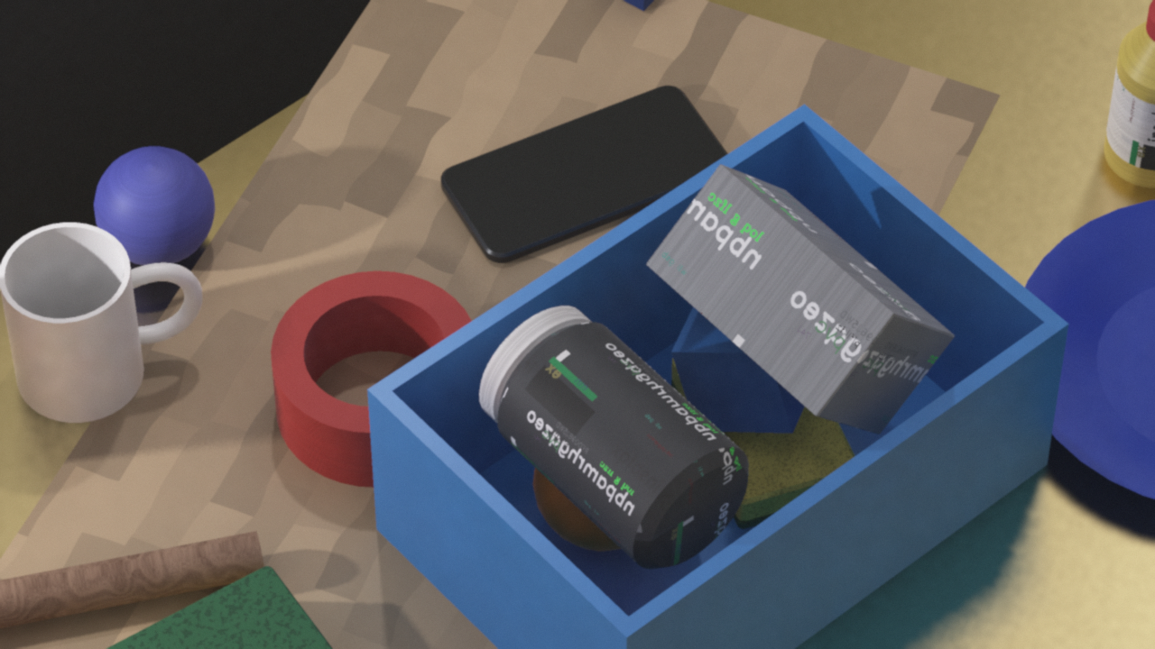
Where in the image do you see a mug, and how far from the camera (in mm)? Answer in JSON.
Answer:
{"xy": [82, 319], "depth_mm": 2076}

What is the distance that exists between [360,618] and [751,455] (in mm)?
223

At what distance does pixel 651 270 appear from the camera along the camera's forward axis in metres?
2.11

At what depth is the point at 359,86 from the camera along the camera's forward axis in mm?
2296

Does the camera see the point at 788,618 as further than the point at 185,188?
No

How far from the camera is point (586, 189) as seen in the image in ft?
7.33

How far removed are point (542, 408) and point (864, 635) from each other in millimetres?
221

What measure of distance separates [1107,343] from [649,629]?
38.5cm

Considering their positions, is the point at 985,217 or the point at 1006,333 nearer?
the point at 1006,333

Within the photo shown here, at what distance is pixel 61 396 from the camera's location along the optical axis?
6.965ft

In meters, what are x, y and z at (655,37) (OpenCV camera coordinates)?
(0.046, -0.168, 2.321)

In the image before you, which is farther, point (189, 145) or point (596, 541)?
point (189, 145)

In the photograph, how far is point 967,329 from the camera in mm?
2096

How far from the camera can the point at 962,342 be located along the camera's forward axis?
2.11m

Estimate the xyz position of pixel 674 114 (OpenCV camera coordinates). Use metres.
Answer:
(0.056, -0.120, 2.271)

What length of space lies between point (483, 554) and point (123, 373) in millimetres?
254

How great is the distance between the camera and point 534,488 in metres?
2.06

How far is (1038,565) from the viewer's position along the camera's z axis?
2.08 meters

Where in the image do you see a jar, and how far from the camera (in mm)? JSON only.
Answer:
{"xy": [614, 437], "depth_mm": 1947}
